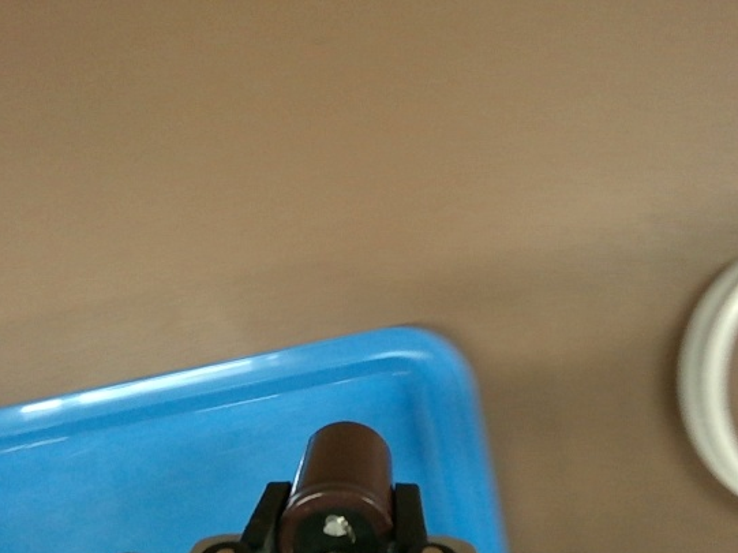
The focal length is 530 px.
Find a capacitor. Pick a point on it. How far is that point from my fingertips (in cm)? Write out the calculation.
Where the fingertips would meet: at (340, 533), depth ~ 16.4 cm
Capacitor: at (334, 538), depth ~ 13.3 cm
Forward = object depth - fingertip depth = 13.3 - 16.4 = -3.1 cm
Right of the fingertips ~ 0.1 cm
Down from the fingertips ~ -1.1 cm
Straight-line distance = sqrt(forward**2 + right**2 + down**2) = sqrt((-3.1)**2 + 0.1**2 + (-1.1)**2) = 3.3 cm
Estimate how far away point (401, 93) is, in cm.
28.7
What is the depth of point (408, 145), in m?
0.288
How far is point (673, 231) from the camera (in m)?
0.292
